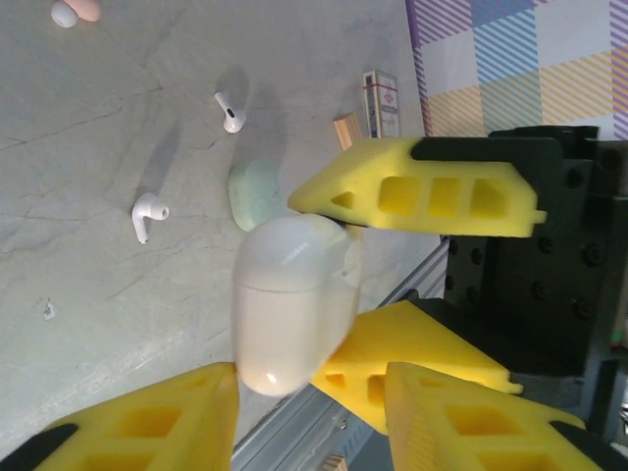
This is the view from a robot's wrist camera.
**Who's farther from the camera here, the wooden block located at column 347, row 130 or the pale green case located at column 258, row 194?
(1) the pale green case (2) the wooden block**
(2)

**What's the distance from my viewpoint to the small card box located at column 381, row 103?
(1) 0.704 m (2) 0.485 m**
(2)

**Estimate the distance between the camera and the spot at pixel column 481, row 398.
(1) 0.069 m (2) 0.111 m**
(1)

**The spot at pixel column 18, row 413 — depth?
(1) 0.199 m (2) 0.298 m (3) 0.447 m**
(1)

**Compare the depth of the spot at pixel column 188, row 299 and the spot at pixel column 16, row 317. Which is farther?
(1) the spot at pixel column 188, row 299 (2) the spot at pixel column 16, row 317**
(1)

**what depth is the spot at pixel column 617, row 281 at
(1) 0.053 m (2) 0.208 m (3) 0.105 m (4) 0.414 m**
(3)

